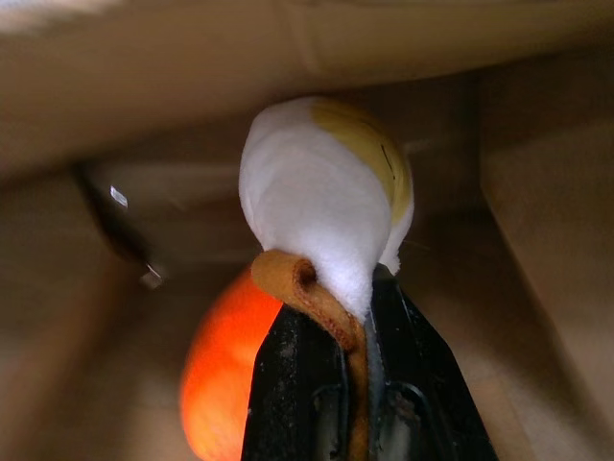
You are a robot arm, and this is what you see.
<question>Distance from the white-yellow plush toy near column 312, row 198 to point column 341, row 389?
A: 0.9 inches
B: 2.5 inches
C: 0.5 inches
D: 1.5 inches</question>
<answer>D</answer>
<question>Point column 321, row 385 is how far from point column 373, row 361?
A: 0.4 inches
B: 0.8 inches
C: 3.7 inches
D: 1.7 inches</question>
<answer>A</answer>
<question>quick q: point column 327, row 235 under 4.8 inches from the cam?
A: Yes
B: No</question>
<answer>A</answer>
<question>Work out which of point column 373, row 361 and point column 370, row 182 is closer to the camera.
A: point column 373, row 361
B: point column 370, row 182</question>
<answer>A</answer>
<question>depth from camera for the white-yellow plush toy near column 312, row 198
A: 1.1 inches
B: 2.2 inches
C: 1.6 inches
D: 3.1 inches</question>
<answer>D</answer>
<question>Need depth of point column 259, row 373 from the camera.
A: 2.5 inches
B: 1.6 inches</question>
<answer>A</answer>
